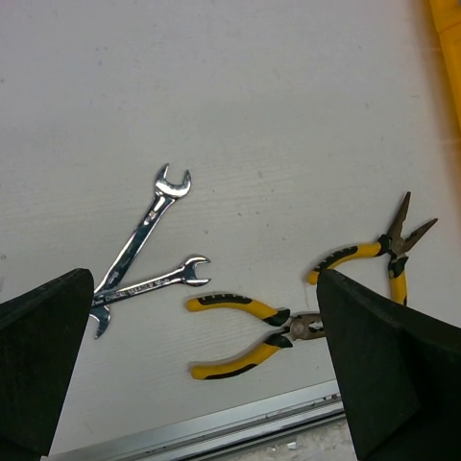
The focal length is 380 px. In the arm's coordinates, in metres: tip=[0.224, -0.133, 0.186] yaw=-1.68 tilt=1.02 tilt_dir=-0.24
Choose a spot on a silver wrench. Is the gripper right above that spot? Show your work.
Silver wrench: at (182, 274)
Spot straight below the gripper: (169, 279)
Gap right in the image ~ 0.012 m
Gap up in the image ~ 0.004 m
Image right, in the arm's axes = (cos(yaw), sin(yaw)) = (cos(-1.68), sin(-1.68)) = (-0.109, -0.994)
Image up, in the arm's axes = (-sin(yaw), cos(yaw)) = (0.994, -0.109)
Move = gap right * image right + gap up * image up = 0.012 * (-0.109, -0.994) + 0.004 * (0.994, -0.109) = (0.003, -0.012) m
Goal = tip + move = (0.224, -0.133) + (0.003, -0.012) = (0.227, -0.145) m
Length of the move = sqrt(0.003**2 + (-0.012)**2) = 0.012 m
Lined up (within 0.02 m)? 0.012 < 0.02, so yes
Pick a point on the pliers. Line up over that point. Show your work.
Pliers: at (300, 326)
Spot straight below the gripper: (169, 279)
Gap right in the image ~ 0.119 m
Gap up in the image ~ -0.043 m
Image right, in the arm's axes = (cos(yaw), sin(yaw)) = (cos(-1.68), sin(-1.68)) = (-0.109, -0.994)
Image up, in the arm's axes = (-sin(yaw), cos(yaw)) = (0.994, -0.109)
Move = gap right * image right + gap up * image up = 0.119 * (-0.109, -0.994) + (-0.043) * (0.994, -0.109) = (-0.056, -0.114) m
Goal = tip + move = (0.224, -0.133) + (-0.056, -0.114) = (0.168, -0.247) m
Length of the move = sqrt((-0.056)**2 + (-0.114)**2) = 0.127 m
Lined up to begin with (within 0.02 m)? 0.127 >= 0.02, so no
